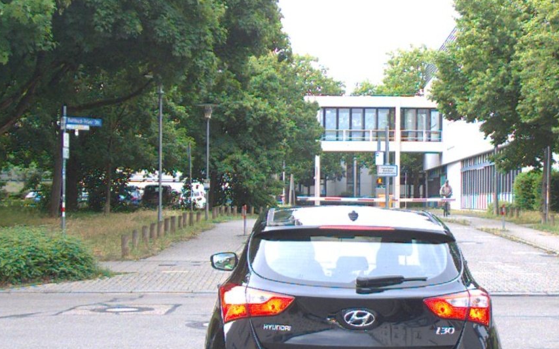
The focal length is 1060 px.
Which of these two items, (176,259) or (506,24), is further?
(506,24)

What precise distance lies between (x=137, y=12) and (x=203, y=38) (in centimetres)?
169

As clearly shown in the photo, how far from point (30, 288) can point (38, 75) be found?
11.5 m

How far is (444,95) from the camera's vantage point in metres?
45.1

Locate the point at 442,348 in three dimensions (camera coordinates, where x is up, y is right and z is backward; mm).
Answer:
(-903, 882, -5688)

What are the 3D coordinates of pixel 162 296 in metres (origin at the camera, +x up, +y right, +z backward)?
(-1.88, -1.88, -17.18)

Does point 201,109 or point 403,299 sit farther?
point 201,109

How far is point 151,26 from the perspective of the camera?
2437 cm

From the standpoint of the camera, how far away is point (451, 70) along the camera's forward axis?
151ft

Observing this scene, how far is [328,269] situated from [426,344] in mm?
1685

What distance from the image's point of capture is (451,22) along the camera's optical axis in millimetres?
44176

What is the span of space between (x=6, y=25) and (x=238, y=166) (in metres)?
29.4

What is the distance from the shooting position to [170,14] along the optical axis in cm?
2428

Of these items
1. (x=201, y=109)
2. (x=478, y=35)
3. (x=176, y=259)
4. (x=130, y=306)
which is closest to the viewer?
(x=130, y=306)

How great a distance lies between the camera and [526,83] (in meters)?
39.9

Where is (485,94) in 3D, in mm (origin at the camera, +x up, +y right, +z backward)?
(3021, 8111, -41353)

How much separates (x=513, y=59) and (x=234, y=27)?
15.3 metres

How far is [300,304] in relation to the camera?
580cm

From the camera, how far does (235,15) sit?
98.5ft

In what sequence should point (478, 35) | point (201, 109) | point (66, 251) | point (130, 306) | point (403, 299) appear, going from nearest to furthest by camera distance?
point (403, 299) < point (130, 306) < point (66, 251) < point (478, 35) < point (201, 109)

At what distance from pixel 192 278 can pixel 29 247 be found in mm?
2942

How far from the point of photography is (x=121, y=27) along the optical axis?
926 inches

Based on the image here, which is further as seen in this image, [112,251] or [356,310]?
[112,251]
